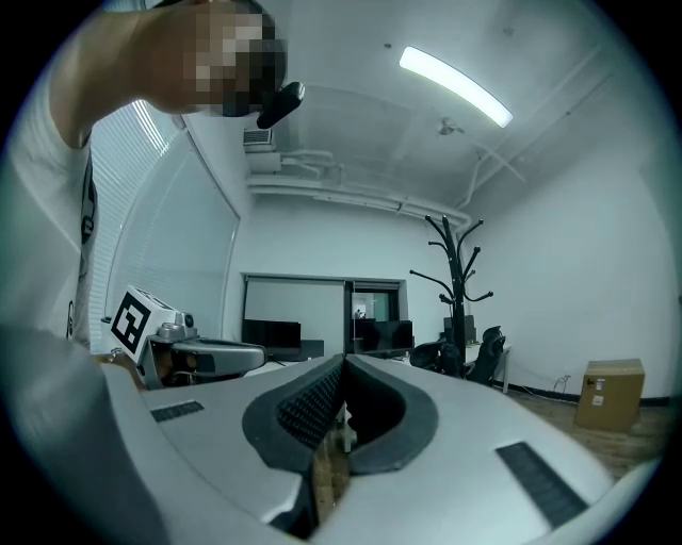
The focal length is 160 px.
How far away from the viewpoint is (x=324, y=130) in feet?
5.866

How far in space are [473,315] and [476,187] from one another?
2.295m

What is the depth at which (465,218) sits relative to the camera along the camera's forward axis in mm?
2313

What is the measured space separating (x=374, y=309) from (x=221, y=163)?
8.617 ft

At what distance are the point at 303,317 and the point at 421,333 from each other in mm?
1691

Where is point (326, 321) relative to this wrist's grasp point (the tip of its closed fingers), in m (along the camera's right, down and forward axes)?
(-0.213, 0.603, 1.965)

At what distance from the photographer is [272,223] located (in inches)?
83.29

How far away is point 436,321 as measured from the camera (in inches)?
87.76

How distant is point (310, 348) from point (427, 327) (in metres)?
1.697

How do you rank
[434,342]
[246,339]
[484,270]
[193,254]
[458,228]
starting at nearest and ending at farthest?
[434,342]
[193,254]
[246,339]
[484,270]
[458,228]

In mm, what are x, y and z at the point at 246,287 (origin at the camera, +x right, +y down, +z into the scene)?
(-1302, 207, 1979)

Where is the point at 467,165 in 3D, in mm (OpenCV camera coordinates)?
(2165, -1874, 2084)

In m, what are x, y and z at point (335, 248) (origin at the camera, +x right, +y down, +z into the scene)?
(-0.111, -0.331, 2.186)

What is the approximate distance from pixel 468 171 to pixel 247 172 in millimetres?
3591

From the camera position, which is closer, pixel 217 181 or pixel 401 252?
pixel 217 181

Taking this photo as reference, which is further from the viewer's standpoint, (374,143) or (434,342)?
(374,143)

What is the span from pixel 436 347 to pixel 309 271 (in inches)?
64.22

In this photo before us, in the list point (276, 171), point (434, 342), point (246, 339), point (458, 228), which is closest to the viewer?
point (434, 342)

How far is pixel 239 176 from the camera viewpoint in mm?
1538

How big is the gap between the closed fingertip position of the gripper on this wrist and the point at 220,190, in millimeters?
1860

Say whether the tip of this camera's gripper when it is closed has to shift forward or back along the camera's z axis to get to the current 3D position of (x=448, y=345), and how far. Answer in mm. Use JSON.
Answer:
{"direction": "forward", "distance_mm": 433}

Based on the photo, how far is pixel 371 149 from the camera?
2.056 metres

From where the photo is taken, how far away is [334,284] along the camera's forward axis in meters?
2.199

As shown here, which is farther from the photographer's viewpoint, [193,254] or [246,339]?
[246,339]

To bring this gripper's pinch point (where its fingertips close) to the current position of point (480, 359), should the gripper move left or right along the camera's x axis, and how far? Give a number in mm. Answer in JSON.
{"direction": "right", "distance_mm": 1406}

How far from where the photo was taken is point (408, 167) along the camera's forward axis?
231.5 cm

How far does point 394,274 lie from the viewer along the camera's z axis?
2265 mm
